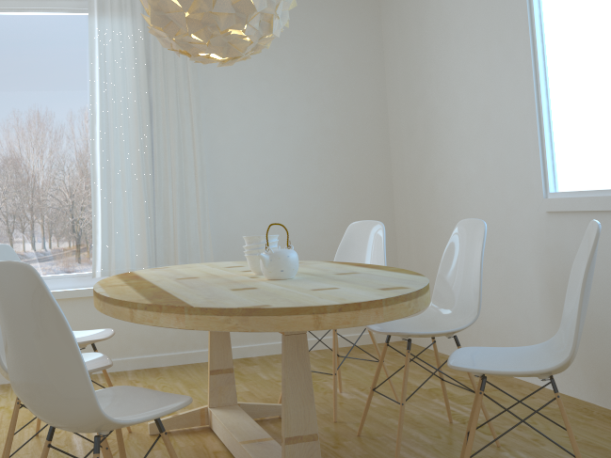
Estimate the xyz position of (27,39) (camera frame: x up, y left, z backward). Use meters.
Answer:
(1.25, 1.84, -5.35)

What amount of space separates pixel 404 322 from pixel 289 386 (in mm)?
1098

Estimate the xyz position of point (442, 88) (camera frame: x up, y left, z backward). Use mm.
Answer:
(881, -865, -5199)

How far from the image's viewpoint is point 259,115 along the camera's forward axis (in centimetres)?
575

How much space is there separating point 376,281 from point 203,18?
1.18 metres

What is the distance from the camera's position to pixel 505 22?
14.6 ft

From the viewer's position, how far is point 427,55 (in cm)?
536

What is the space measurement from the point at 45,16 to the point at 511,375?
4096 mm

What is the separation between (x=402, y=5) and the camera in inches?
223

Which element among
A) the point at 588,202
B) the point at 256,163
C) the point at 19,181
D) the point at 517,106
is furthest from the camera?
the point at 256,163

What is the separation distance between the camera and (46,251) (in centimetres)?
542

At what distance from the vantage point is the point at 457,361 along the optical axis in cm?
278

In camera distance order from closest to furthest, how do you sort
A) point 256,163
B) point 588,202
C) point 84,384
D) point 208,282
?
point 84,384 < point 208,282 < point 588,202 < point 256,163

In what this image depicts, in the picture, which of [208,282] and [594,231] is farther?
[208,282]

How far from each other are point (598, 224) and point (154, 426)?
7.36 feet

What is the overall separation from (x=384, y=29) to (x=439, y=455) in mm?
3485

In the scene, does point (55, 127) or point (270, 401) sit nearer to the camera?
point (270, 401)

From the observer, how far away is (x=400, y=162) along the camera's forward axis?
5892 mm

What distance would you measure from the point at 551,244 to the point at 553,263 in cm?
10

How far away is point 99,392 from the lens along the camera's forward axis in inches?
101

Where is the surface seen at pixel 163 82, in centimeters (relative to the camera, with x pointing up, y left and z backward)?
(98, 95, -546)

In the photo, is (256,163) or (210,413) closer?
(210,413)

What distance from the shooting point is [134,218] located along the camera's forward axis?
5.39 meters
